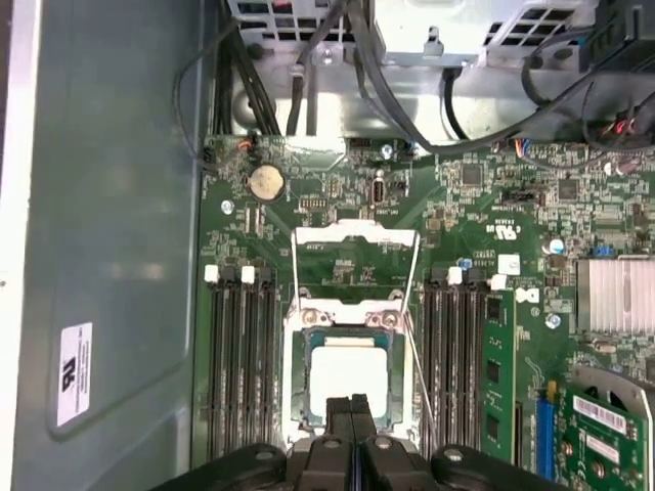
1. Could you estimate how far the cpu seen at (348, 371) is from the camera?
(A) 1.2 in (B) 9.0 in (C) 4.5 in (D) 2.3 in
(B) 9.0 in
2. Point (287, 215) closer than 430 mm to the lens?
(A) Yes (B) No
(A) Yes
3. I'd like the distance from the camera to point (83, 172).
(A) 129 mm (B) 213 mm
(A) 129 mm
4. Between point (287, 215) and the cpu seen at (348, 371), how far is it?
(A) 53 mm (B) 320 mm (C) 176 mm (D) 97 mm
(D) 97 mm
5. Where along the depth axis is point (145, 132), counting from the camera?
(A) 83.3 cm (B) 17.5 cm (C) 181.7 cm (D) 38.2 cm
(B) 17.5 cm
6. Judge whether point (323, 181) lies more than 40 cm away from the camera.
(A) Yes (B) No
(B) No
